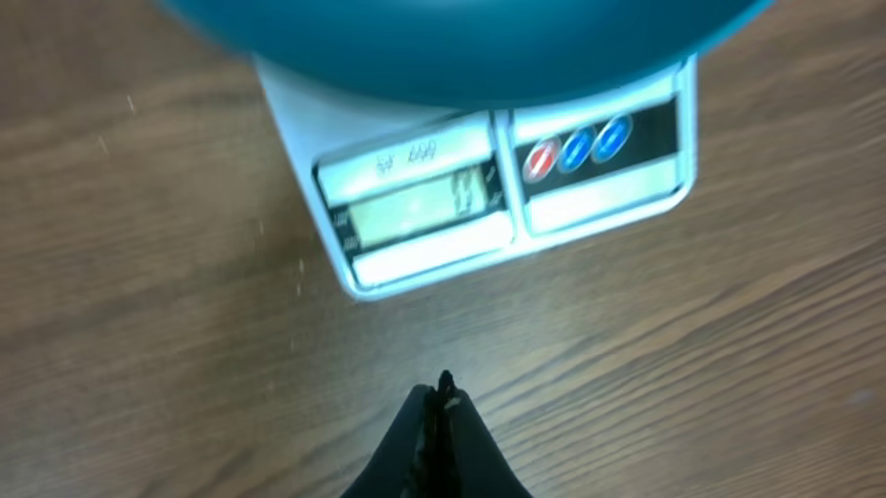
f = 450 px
how far to strafe and how far to raise or lower to aim at the white scale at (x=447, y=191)
Give it in centimetres.
Right by 0.2 centimetres; up by 1.6 centimetres
Estimate how much forward motion is left before the fingertips draw even with the white scale. Give it in centimetres.
Approx. 9.5 centimetres
